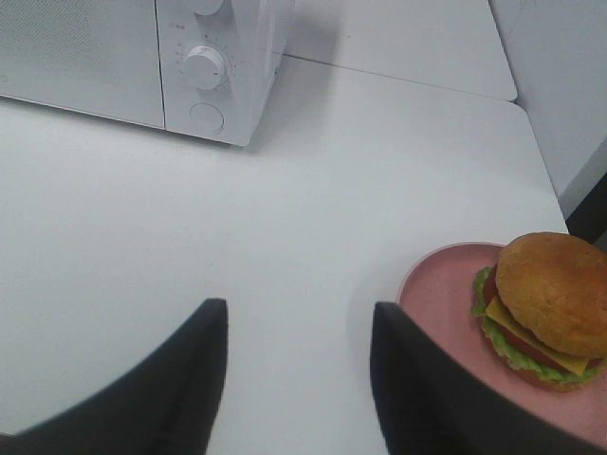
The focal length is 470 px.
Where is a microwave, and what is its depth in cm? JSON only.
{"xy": [186, 66], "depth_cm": 43.7}
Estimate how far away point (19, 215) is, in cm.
44.6
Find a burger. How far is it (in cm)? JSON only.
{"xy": [541, 300], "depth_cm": 36.4}
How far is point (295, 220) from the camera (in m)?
0.473
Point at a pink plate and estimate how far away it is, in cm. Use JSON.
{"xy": [434, 296], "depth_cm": 42.6}
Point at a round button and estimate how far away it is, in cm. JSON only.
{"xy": [207, 118], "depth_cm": 49.9}
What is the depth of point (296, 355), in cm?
37.7
